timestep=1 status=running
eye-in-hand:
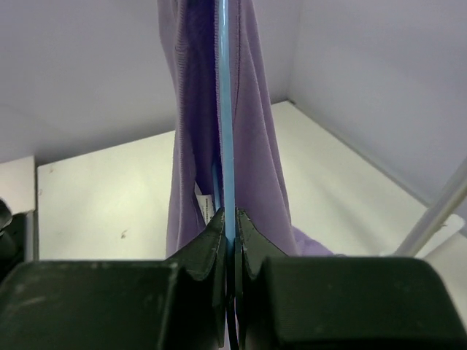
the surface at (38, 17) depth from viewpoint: 20.6 inches
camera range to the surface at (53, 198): 23.0 inches
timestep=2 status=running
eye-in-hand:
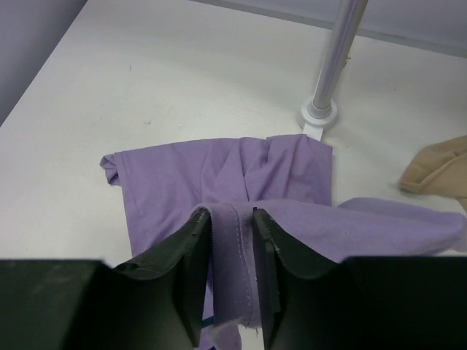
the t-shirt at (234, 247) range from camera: 5.2 inches
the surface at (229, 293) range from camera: 5.2 inches
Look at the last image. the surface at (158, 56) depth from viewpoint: 21.9 inches
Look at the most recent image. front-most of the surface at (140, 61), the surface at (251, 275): the surface at (251, 275)
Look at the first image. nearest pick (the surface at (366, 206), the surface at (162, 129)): the surface at (366, 206)
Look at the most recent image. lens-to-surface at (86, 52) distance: 23.0 inches
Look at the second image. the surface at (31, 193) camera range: 19.4 inches
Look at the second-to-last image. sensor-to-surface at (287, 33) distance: 31.2 inches
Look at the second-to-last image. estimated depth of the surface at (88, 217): 21.6 inches
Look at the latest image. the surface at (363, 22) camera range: 20.3 inches
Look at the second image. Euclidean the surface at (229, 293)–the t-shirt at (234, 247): 0.8 inches
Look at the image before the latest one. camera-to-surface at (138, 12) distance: 23.4 inches
